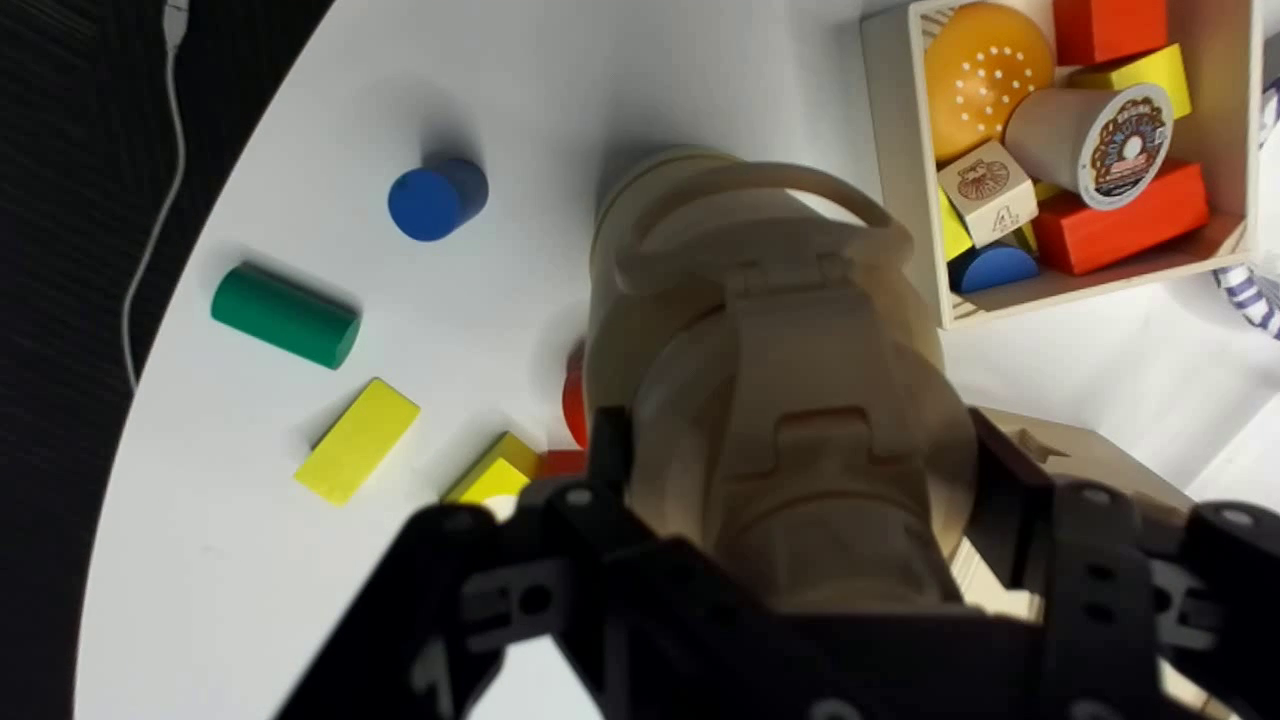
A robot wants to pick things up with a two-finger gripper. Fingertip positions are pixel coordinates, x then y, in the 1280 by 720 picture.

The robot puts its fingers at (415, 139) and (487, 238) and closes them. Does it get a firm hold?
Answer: Yes

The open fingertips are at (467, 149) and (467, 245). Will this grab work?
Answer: Yes

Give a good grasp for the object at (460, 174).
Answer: [[413, 143], [470, 247]]

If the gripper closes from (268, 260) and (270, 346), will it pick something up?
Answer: Yes

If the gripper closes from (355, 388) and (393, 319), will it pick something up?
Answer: No

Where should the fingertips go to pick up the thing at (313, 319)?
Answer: [[279, 354], [307, 271]]

